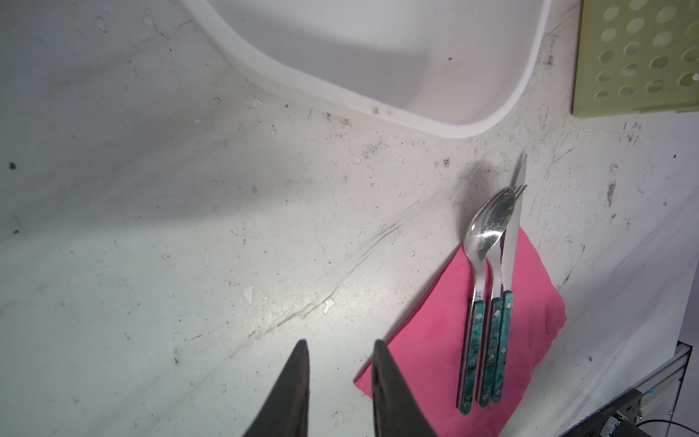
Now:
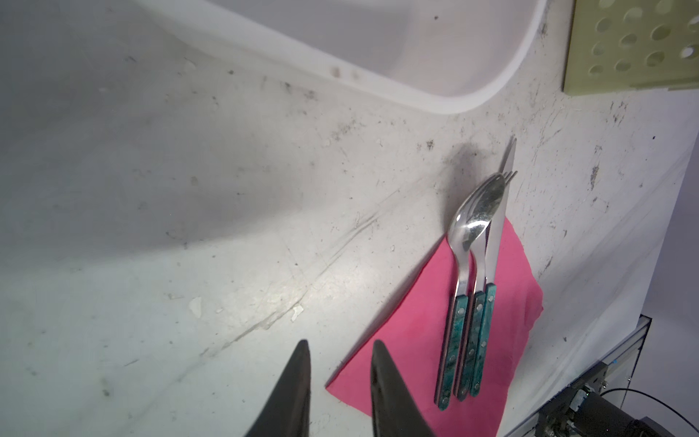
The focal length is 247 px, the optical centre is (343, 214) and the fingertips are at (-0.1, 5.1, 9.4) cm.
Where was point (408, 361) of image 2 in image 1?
[430, 362]
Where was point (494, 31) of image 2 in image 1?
[498, 71]
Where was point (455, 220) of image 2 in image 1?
[470, 229]
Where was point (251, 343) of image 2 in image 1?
[290, 330]
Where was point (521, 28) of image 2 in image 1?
[521, 66]
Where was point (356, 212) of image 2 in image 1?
[381, 220]
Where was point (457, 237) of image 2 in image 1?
[472, 246]
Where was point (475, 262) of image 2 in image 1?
[491, 269]
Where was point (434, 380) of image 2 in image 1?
[455, 383]
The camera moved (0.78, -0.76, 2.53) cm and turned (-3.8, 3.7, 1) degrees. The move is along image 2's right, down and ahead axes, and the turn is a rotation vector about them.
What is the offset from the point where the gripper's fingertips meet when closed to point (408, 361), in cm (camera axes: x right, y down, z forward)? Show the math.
Match in image 1: (430, 362)
Lens distortion: small
Without the rotation = (430, 362) rotated by (3.8, -3.7, -1) degrees = (412, 337)
Parallax in y = 337 − 361 = -24 px
Pixels from centre = 337 − 214 = 123 px
Depth = (focal length × move down − pixels from centre × move ahead) ÷ parallax = (247 × (-0.76) − 123 × 2.53) ÷ (-24) = (-187.72 − 311.19) ÷ (-24) = -498.91 ÷ (-24) = 20.8 cm
Right of the camera ≈ 5.5 cm
Down from the camera ≈ 11.6 cm
Offset = (right, down, depth) − fingertips = (5.5, 11.6, 20.8) − (-0.1, 5.1, 9.4) = (5.6, 6.5, 11.4) cm
Between the fingers? no
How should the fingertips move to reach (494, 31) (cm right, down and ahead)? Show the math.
Match in image 1: (498, 71)
Lens distortion: small
Without the rotation = (498, 71) rotated by (3.8, -3.7, -1) degrees = (480, 52)
Parallax in y = 52 − 31 = 21 px
Pixels from centre = 52 − 214 = -162 px
Depth = (focal length × move down − pixels from centre × move ahead) ÷ parallax = (247 × (-0.76) − (-162) × 2.53) ÷ 21 = (-187.72 − (-409.86)) ÷ 21 = 222.14 ÷ 21 = 10.6 cm
Right of the camera ≈ 6.5 cm
Down from the camera ≈ -7.4 cm
Offset = (right, down, depth) − fingertips = (6.5, -7.4, 10.6) − (-0.1, 5.1, 9.4) = (6.6, -12.5, 1.2) cm
Between the fingers? no
